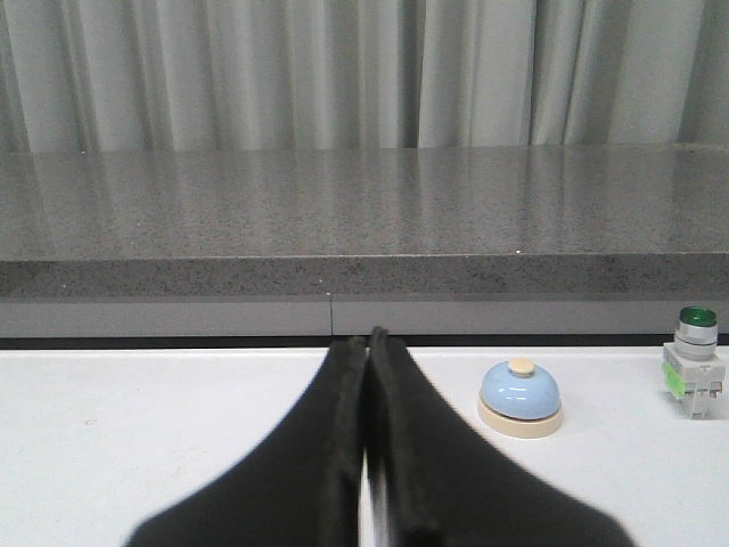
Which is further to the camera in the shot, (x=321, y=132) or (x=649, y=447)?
(x=321, y=132)

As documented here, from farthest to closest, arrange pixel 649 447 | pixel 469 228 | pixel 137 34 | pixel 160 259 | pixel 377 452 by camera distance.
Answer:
pixel 137 34 → pixel 469 228 → pixel 160 259 → pixel 649 447 → pixel 377 452

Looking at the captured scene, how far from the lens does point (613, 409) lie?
0.446 m

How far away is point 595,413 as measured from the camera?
0.442 meters

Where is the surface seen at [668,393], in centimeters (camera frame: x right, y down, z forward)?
(24.9, 12.0, 46.4)

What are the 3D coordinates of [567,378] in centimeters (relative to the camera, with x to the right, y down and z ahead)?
(17.7, 11.4, 49.1)

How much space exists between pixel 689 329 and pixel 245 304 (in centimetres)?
38.0

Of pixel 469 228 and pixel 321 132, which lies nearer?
pixel 469 228

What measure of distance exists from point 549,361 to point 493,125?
0.669 meters

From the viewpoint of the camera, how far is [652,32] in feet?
3.469

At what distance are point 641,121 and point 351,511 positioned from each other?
121.1 centimetres

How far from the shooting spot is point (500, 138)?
1.094 metres

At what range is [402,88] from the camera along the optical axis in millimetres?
1077

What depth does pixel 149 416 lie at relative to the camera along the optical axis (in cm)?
45.3

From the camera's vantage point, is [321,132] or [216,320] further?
[321,132]

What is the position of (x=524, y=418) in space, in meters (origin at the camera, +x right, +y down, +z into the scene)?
(0.117, 0.126, 0.414)

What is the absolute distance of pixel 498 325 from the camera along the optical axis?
535 mm

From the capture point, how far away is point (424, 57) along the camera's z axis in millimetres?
1049

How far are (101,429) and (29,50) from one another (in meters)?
0.911

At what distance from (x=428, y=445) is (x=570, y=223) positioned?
56.1cm

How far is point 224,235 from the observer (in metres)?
0.587

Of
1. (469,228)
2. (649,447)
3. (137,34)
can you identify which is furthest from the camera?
(137,34)

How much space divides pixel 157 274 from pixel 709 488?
46.9 centimetres
